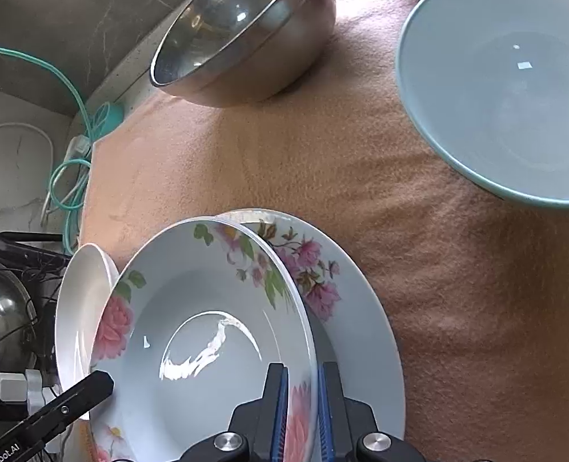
sensor-to-pale blue-green bowl at (537, 83) distance - 112 mm
depth offset the surface at (374, 286) relative to the flatter plate at (357, 297) - 23 mm
the surface at (521, 173) z-depth - 115 mm
